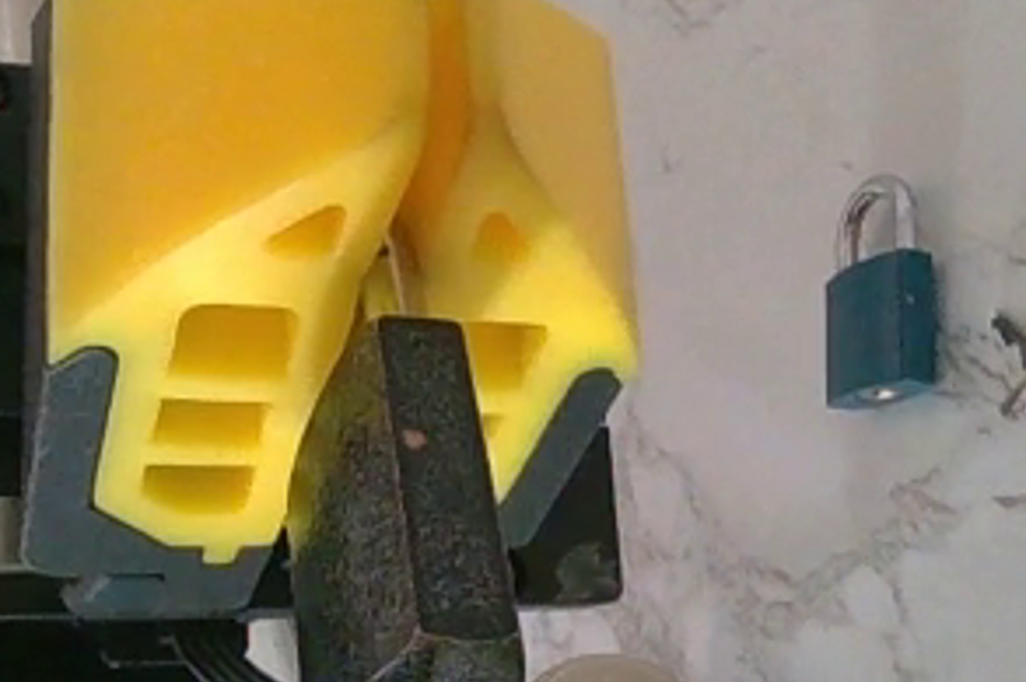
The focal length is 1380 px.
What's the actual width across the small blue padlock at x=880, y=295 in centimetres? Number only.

2.1

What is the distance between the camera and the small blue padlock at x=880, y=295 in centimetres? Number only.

24.7

